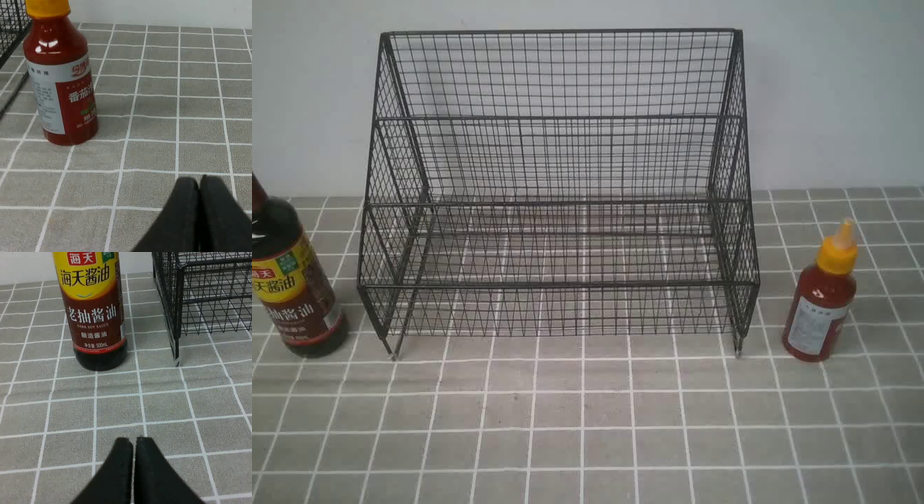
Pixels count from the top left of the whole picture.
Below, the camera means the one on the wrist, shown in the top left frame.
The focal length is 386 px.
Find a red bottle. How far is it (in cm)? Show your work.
Location: (60, 81)
Endpoints: (23, 52), (85, 38)
Size in the image = √((85 - 23)² + (52 - 38)²) = 64 px
Physical size ≈ 5.1 cm
Distance from the camera = focal length × physical size / size in the image = 386 × 5.1 / 64 = 30.8 cm
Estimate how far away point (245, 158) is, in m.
0.380
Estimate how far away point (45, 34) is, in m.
0.314
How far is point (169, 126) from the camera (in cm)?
41.3
